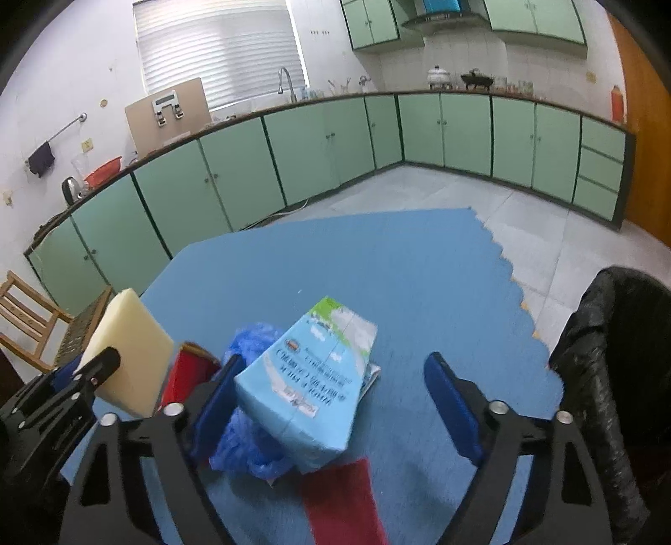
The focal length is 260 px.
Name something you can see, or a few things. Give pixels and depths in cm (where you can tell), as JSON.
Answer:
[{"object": "black bin bag", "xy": [608, 369]}, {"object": "light blue carton", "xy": [310, 377], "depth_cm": 10.3}, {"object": "foam", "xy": [130, 348], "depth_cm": 15.4}, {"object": "mat", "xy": [420, 285], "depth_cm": 25.7}, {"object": "red strip", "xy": [340, 499], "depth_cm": 11.6}, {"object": "card", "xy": [189, 373], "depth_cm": 12.1}]

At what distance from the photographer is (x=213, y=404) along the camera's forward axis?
0.232 ft

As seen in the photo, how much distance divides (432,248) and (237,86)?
86.16 inches

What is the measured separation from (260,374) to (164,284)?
0.391 metres

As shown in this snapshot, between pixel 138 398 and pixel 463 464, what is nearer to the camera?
pixel 463 464

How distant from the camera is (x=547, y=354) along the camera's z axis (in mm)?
157

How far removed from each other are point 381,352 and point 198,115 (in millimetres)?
1816

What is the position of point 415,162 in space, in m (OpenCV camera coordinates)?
(0.771, -1.210, 2.239)

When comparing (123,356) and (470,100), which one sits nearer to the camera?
(123,356)

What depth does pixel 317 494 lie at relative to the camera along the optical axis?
0.399 ft

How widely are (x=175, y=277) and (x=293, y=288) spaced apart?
243mm

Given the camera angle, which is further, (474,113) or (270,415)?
(474,113)

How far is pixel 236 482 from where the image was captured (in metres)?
0.136

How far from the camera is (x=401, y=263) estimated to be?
29.0 centimetres

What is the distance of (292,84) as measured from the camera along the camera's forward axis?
5.845ft

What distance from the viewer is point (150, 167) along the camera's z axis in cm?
104.6

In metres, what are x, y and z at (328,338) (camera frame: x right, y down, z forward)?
(-0.005, 0.028, 0.136)

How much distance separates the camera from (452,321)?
0.213m
